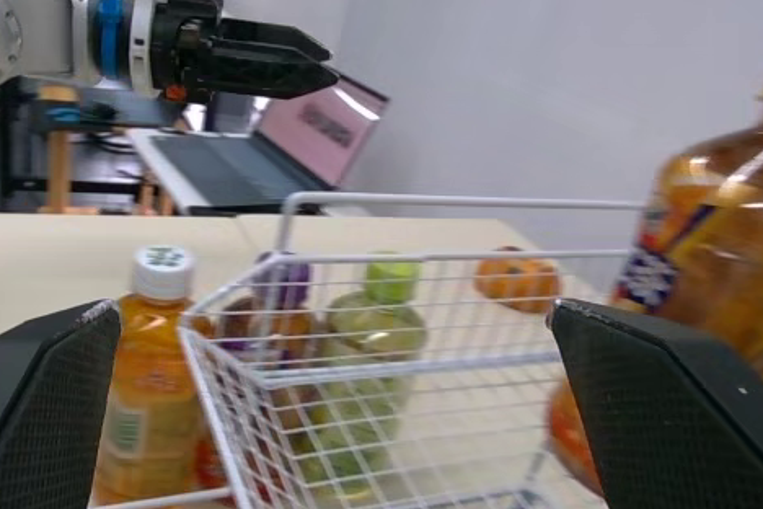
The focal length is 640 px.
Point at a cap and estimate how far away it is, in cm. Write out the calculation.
Location: (163, 269)
Endpoints: (132, 274), (193, 274)
Apparent size = 193 − 132 = 61 px
Physical size ≈ 2.9 cm
Distance from the camera = focal length × physical size / apparent size = 640 × 2.9 / 61 = 30.4 cm
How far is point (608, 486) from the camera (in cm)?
8.6
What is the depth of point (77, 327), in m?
0.084
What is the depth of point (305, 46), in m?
0.395
